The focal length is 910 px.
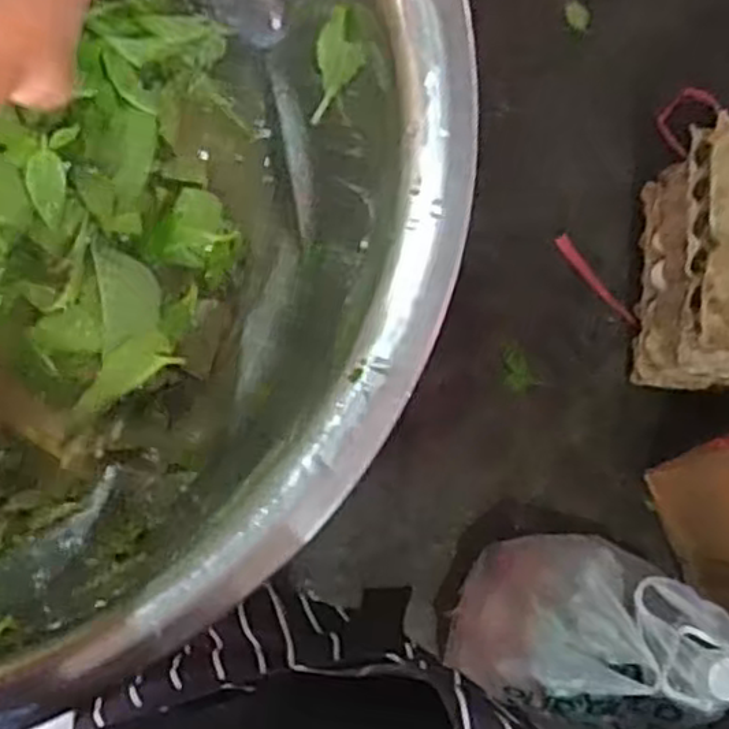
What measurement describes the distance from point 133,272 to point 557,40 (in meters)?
0.976

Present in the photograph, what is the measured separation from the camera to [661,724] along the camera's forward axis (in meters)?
1.128

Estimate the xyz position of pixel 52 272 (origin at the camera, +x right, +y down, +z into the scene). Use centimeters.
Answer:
(-17.5, -5.1, 50.2)

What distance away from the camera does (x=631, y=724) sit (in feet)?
3.683

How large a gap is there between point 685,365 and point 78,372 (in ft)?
3.020

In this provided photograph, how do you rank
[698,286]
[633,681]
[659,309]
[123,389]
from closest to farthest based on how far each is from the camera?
[123,389] → [633,681] → [698,286] → [659,309]

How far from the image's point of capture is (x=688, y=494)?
49.48 inches

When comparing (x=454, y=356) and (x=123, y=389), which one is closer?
(x=123, y=389)

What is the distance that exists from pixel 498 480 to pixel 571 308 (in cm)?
25.1

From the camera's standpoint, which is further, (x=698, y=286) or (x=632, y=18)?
(x=632, y=18)

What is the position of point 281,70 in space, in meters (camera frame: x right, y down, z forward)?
(-0.049, -0.163, 0.527)

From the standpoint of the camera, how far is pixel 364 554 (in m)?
1.118

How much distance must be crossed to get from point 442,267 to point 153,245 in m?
0.186

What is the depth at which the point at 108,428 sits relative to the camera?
1.671 ft

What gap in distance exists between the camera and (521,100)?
1.232 metres

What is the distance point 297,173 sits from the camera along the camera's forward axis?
51.8cm

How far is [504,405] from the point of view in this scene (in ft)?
4.007

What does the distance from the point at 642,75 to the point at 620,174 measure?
15.3 centimetres

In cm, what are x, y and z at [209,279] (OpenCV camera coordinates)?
(-8.9, -4.7, 51.8)

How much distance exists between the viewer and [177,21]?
21.03 inches

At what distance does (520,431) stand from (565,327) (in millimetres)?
155

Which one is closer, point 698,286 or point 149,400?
point 149,400

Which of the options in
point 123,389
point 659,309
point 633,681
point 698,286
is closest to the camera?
point 123,389
